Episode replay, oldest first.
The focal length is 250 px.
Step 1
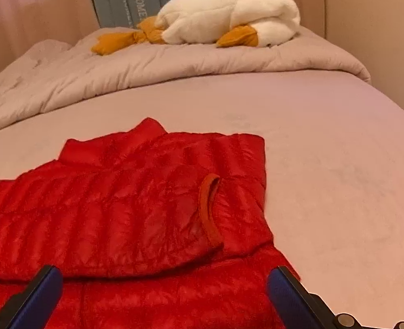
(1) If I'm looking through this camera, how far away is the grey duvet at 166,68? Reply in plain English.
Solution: The camera is separated from the grey duvet at 166,68 by 64 cm.
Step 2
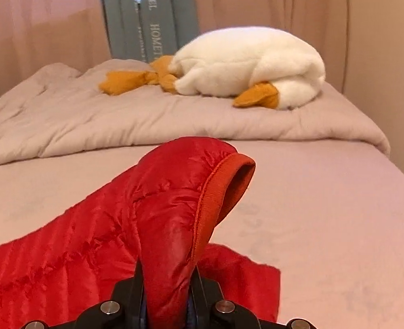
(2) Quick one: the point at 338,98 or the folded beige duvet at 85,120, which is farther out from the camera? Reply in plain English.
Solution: When the folded beige duvet at 85,120 and the point at 338,98 are compared by camera distance, the farther is the point at 338,98.
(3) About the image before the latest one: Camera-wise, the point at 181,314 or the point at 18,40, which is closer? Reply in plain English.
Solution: Depth-wise, of the point at 181,314 and the point at 18,40, the nearer is the point at 181,314.
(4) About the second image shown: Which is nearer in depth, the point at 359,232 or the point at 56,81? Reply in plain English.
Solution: Looking at the point at 359,232 and the point at 56,81, the camera sits closer to the point at 359,232.
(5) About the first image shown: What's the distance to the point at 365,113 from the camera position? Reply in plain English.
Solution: The point at 365,113 is at a depth of 47 cm.
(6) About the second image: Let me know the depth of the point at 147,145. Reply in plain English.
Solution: Seen from the camera, the point at 147,145 lies at a depth of 61 cm.
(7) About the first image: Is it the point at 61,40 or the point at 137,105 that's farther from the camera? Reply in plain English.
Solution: Of the point at 61,40 and the point at 137,105, the camera is farther from the point at 61,40.
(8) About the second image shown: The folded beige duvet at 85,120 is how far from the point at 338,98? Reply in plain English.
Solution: The straight-line distance between the point at 338,98 and the folded beige duvet at 85,120 is 80 cm.
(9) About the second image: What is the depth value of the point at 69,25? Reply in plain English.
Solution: The camera is separated from the point at 69,25 by 103 cm.
